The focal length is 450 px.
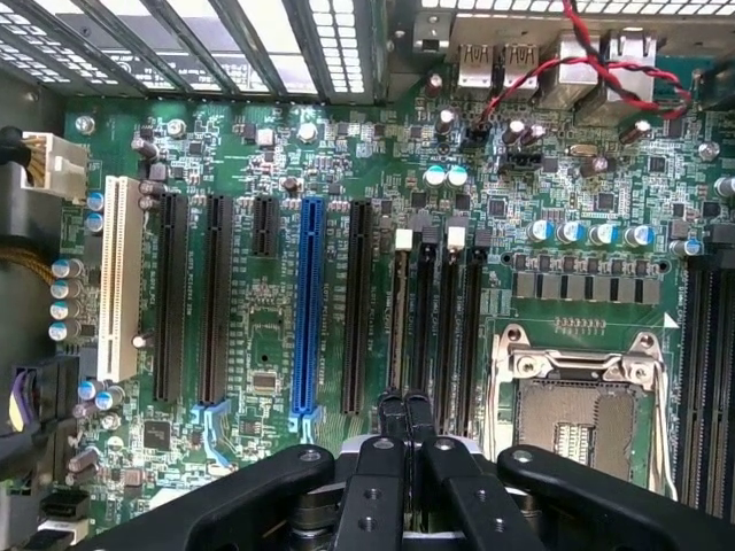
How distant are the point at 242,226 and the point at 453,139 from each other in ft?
0.323

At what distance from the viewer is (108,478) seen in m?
0.202

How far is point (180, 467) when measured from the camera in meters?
0.201

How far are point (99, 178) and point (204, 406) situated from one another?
0.112 m

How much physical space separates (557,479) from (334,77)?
0.149 m

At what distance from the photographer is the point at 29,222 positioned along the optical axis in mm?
192

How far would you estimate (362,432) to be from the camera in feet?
0.647

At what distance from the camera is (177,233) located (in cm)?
19.4

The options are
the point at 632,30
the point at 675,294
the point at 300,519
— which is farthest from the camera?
the point at 675,294

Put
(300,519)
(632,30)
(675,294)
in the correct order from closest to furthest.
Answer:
1. (300,519)
2. (632,30)
3. (675,294)

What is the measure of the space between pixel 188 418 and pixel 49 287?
0.282ft

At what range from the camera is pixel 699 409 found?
0.187 metres

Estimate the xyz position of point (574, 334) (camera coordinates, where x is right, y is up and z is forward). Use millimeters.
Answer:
(89, -23, 192)

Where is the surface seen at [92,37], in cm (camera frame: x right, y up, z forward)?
(-9.1, 8.1, 14.9)

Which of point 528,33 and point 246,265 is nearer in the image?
point 528,33

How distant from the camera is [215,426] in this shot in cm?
18.9

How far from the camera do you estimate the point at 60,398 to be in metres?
0.190

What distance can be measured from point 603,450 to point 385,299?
0.371 feet

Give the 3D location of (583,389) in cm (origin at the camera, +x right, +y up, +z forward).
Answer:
(9.2, -4.6, 19.0)

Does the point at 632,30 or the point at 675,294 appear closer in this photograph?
the point at 632,30

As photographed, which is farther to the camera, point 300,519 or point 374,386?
point 374,386

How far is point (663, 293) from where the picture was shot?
0.190m

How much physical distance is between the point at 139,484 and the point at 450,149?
0.662 ft
